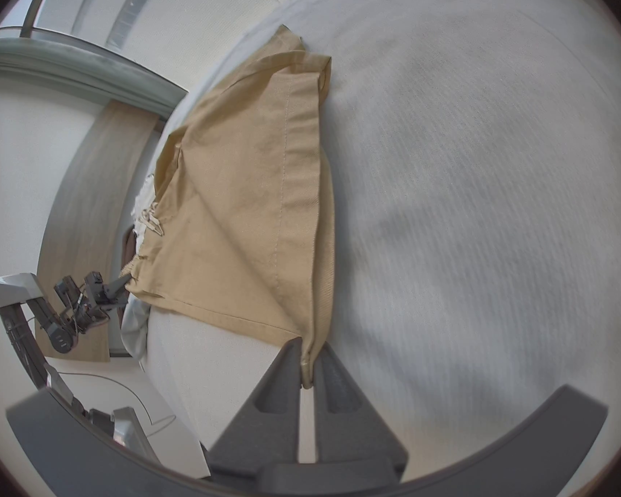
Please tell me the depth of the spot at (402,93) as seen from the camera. 8.5 centimetres
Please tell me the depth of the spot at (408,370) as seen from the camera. 6.7 centimetres
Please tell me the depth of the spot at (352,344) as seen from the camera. 8.4 centimetres
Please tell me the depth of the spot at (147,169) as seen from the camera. 85.6 centimetres
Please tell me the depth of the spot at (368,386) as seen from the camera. 7.5 centimetres
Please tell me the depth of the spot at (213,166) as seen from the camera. 16.3 centimetres
